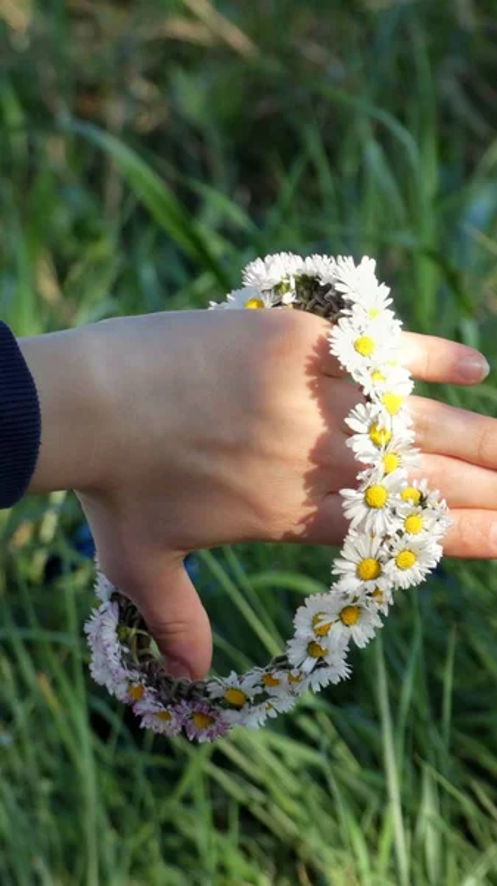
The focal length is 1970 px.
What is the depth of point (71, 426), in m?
0.671
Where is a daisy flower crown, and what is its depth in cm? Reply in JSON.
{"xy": [369, 510], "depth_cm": 67.2}
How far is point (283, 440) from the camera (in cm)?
68.9
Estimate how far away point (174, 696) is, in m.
0.720
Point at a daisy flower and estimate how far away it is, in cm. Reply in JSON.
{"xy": [348, 622], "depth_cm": 69.3}
